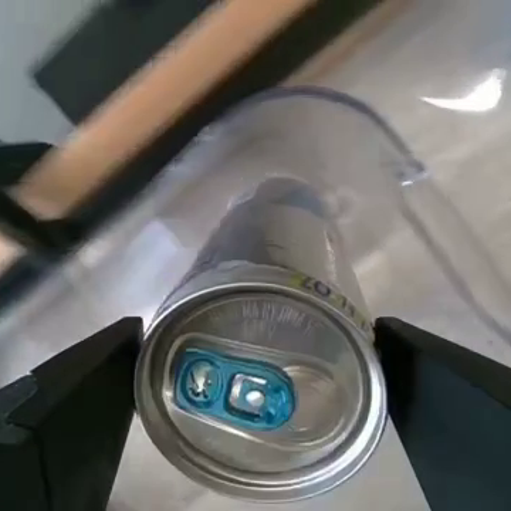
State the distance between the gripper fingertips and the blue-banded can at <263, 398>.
Approximately 2.3 centimeters.
